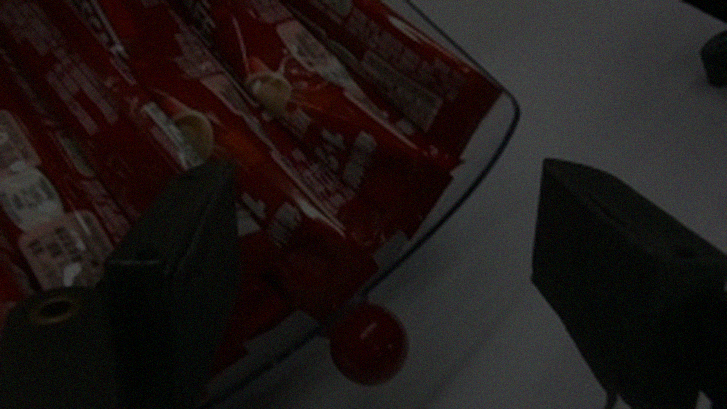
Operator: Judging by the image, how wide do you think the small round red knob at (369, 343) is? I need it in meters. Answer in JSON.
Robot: {"answer_m": 0.018}
